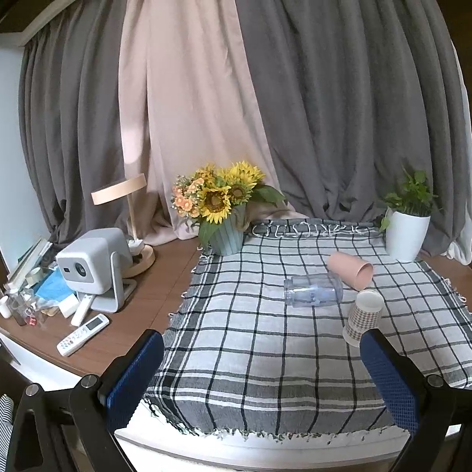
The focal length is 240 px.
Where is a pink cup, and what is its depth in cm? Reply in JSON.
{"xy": [353, 270], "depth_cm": 51.5}
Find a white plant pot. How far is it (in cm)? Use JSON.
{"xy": [405, 233], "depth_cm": 58.3}
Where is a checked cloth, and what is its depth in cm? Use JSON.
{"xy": [248, 363], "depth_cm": 39.2}
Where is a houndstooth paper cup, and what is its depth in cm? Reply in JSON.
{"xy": [364, 315], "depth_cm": 37.0}
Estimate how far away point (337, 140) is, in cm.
63.8
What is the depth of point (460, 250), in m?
0.61
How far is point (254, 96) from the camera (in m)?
0.62
